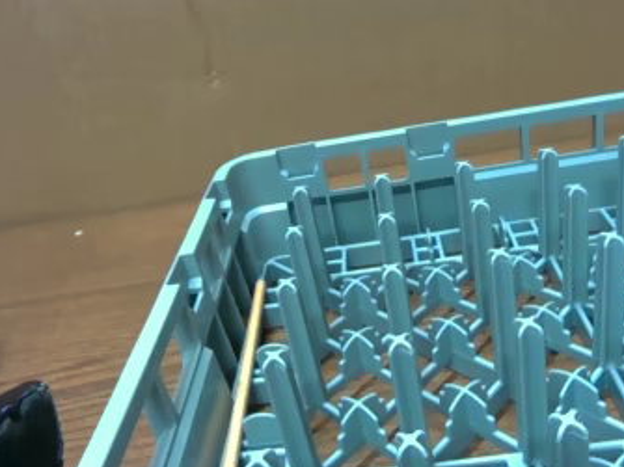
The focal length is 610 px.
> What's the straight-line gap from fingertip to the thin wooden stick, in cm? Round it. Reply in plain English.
Estimated at 23 cm.
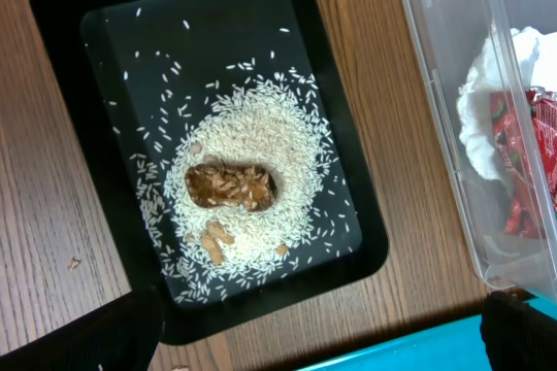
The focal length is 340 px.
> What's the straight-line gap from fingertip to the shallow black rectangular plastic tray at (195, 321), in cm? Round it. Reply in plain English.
Estimated at 21 cm.
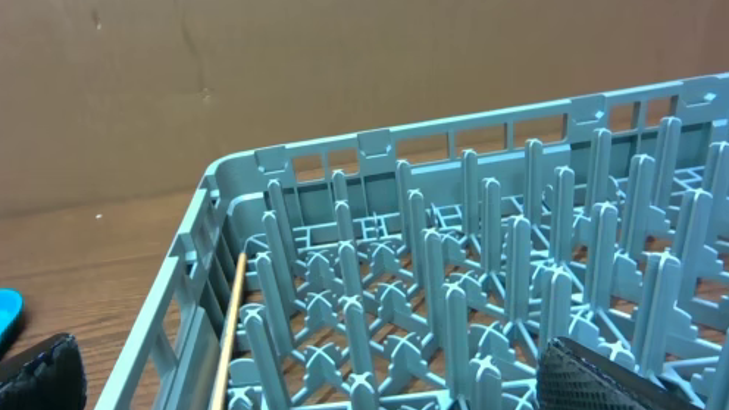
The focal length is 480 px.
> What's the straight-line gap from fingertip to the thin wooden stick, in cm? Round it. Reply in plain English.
Estimated at 23 cm.
